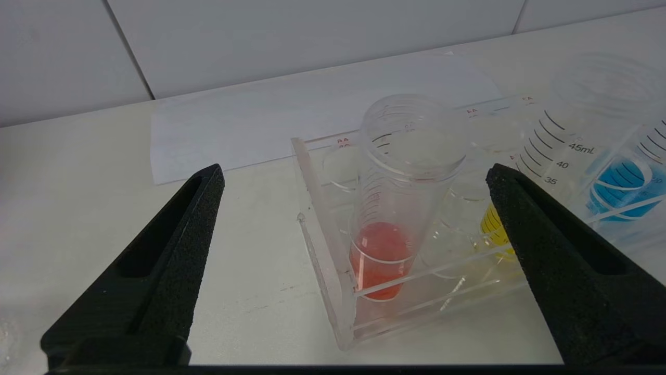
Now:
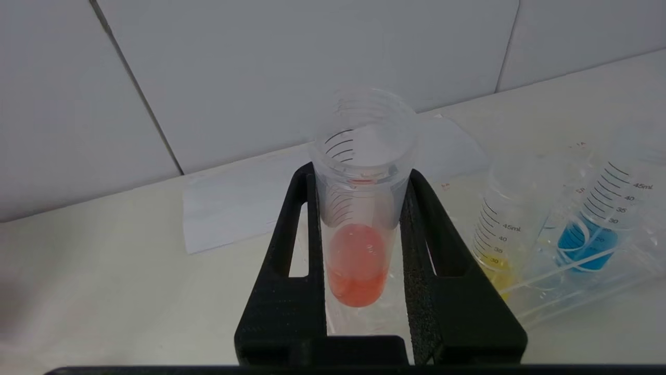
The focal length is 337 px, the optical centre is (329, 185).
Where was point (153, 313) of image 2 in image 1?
[108, 250]
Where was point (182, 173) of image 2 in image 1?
[153, 97]
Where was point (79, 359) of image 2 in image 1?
[12, 300]
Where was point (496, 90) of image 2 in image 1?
[513, 32]
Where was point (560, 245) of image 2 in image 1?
[597, 190]
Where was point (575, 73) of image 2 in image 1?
[600, 20]
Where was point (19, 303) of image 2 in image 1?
out of view
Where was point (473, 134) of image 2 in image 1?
[488, 75]
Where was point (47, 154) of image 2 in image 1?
out of view
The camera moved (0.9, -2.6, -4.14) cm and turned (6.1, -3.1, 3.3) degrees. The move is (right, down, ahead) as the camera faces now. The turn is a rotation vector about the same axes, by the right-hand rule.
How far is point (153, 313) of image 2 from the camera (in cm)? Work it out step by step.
Same point in image 1: (108, 250)
Lens distortion: small
Corrected for the turn = (108, 250) rotated by (-6.1, 3.1, -3.3) degrees = (133, 297)
Shift in x = 133 - 153 = -20 px
Pixels from centre = 133 - 329 = -196 px
Depth = (focal length * move right - pixels from centre * move ahead) / shift = (337 * 0.9 - (-196) * (-4.14)) / (-20) = (303.3 - 811.44) / (-20) = -508.14 / (-20) = 25.4 cm
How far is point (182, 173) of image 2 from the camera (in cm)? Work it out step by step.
Same point in image 1: (153, 97)
Lens distortion: small
Corrected for the turn = (153, 97) rotated by (-6.1, 3.1, -3.3) degrees = (175, 145)
Shift in y = 145 - 173 = -28 px
Pixels from centre = 145 - 185 = -40 px
Depth = (focal length * move down - pixels from centre * move ahead) / shift = (337 * (-2.6) - (-40) * (-4.14)) / (-28) = (-876.2 - 165.6) / (-28) = -1041.8 / (-28) = 37.2 cm
